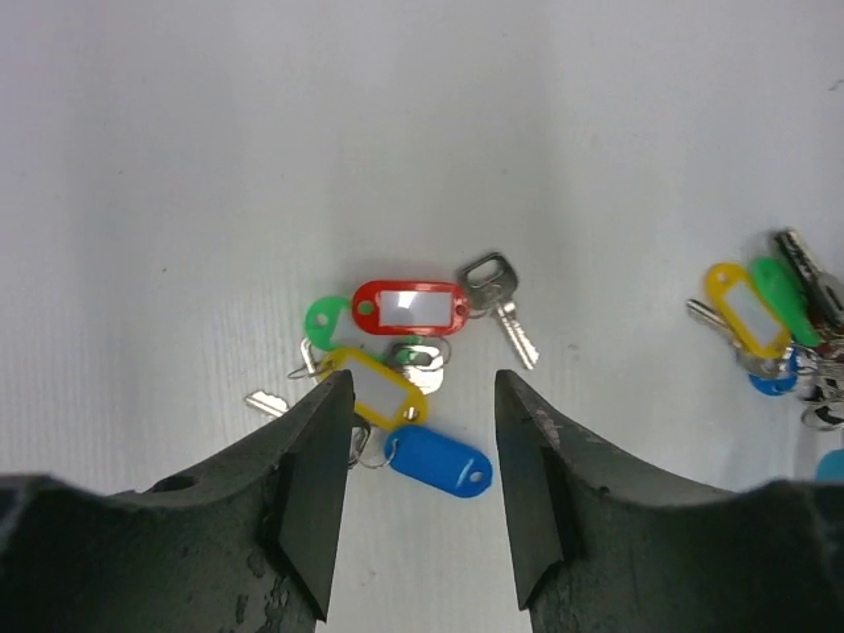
Query: Would moving the gripper ahead by 8 cm carry its fingertips past the red tag at pixel column 409, row 307?
Result: yes
Query: If the gripper heads right from where it is now, is it moving away from the bare silver key at pixel column 497, row 294?
Result: no
Query: Is the red tag at pixel column 409, row 307 off the gripper's direction of travel by a distance of at most 1 cm?
Result: no
